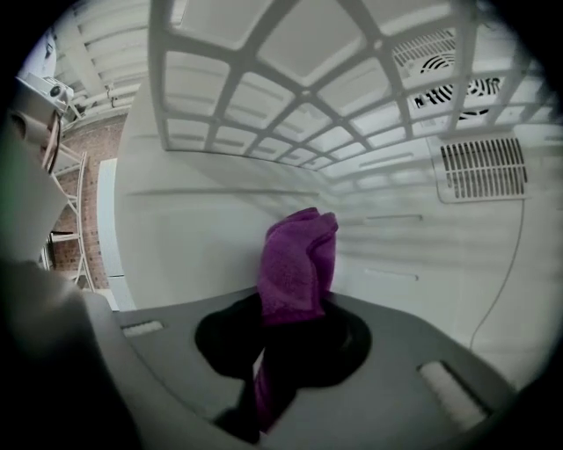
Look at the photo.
From the camera's point of view, is pixel <353, 259> or pixel <171, 272> farther away? Tell me briefly.
Pixel <353, 259>.
Depth of pixel <398, 279> from the viewer in cm? Tell me briefly.
Close to 10.7 centimeters.
Is pixel <169, 271> nearer to the point the photo was taken from than pixel <261, 154>? (Y/N)
Y
How far is it from pixel <169, 271> over to pixel <398, 279> in cm? Tell me briefly.
19.7 centimeters or so.
What is the depth value of pixel <214, 149> in cm? Tell me briefly.
Somewhere near 8.0 centimeters.
how far away is pixel <358, 140> from the camera in this shot
Use cm. Tell me briefly.
About 8.2 centimeters.
